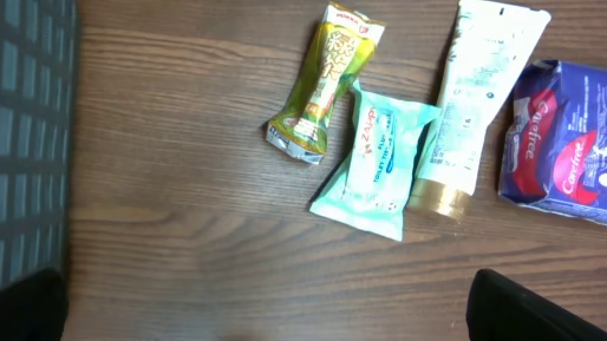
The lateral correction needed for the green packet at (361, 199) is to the right.
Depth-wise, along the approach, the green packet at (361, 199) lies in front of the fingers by 207 mm.
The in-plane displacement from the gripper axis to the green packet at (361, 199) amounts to 87 mm right and 106 mm down.
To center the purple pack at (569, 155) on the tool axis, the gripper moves 248 mm right and 62 mm down.
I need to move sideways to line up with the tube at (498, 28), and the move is 220 mm right.
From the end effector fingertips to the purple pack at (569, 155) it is 327 mm.
